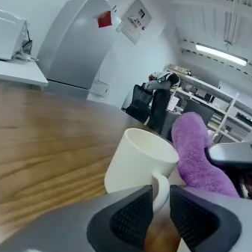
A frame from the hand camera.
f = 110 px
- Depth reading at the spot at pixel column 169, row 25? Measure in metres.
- 2.07 meters.
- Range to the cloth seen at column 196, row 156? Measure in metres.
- 0.10 meters or so.
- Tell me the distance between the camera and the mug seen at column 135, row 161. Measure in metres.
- Looks like 0.13 meters.
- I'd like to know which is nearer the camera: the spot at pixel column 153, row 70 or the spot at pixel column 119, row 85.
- The spot at pixel column 119, row 85 is closest.
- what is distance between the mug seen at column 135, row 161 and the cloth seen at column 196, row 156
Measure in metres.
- About 0.07 meters.
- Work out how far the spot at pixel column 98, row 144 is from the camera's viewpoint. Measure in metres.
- Around 0.28 meters.
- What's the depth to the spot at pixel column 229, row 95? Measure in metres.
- The camera is 1.91 meters from the spot at pixel column 229, row 95.
